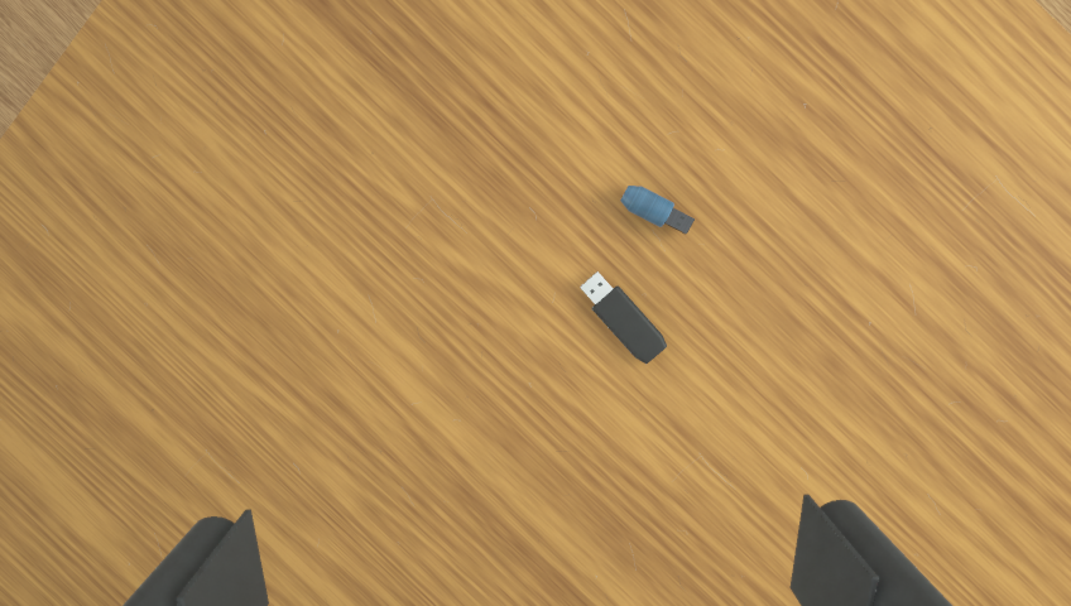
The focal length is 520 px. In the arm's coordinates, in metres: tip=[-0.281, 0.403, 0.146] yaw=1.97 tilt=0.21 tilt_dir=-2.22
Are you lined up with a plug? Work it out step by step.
Plug: at (624, 318)
Going straight down, the gripper lands at: (565, 342)
Gap right in the image ≈ 0.031 m
Gap up in the image ≈ 0.013 m
Image right, in the arm's axes = (cos(yaw), sin(yaw)) = (cos(1.97), sin(1.97)) = (-0.389, 0.921)
Image up, in the arm's axes = (-sin(yaw), cos(yaw)) = (-0.921, -0.389)
Move = gap right · image right + gap up · image up = 0.031 · (-0.389, 0.921) + 0.013 · (-0.921, -0.389) = (-0.024, 0.023) m
Target = tip + move = (-0.281, 0.403) + (-0.024, 0.023) = (-0.305, 0.426) m
Distance to move = √((-0.024)² + 0.023²) = 0.033 m
Lined up (within 0.02 m)? 0.033 ≥ 0.02, so no
